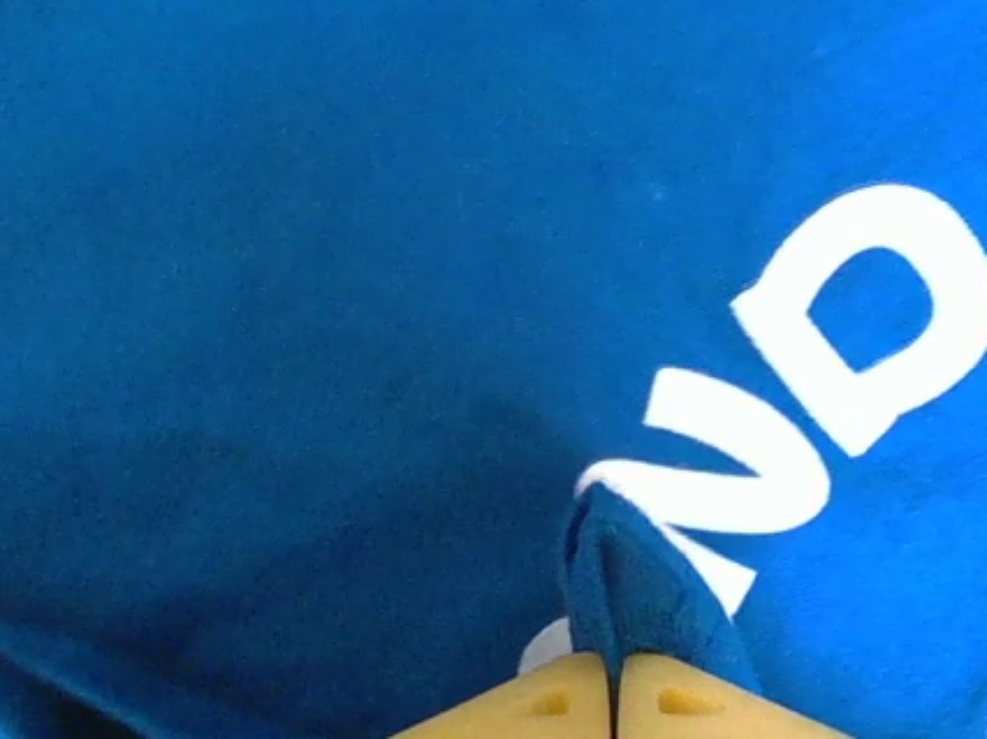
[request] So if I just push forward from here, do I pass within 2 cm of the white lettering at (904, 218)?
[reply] No
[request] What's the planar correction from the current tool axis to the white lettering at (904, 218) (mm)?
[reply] It's 35 mm right and 41 mm up in the gripper's frame.
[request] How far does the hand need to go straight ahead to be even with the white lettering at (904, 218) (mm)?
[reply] Approximately 35 mm.
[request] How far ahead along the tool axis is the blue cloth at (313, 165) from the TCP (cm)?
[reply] 4.2 cm more.
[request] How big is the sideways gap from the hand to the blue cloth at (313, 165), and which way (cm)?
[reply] Looks like 3.7 cm left.
